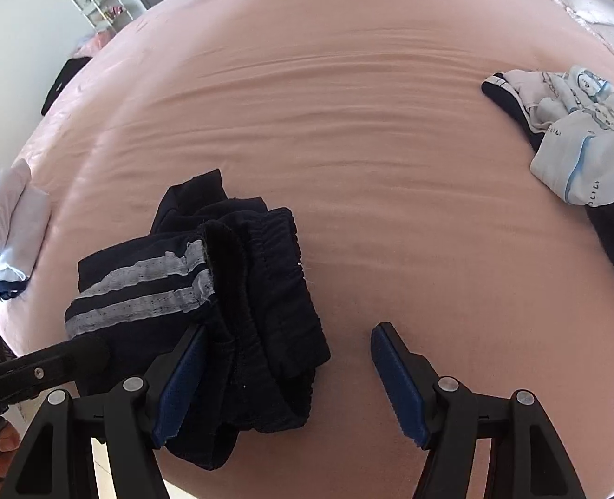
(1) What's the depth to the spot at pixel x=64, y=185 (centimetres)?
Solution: 27.4cm.
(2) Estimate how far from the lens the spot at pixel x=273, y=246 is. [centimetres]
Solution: 12.1cm.
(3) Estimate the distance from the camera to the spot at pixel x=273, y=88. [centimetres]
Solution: 22.0cm.
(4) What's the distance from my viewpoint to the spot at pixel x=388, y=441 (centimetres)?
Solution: 10.0cm.
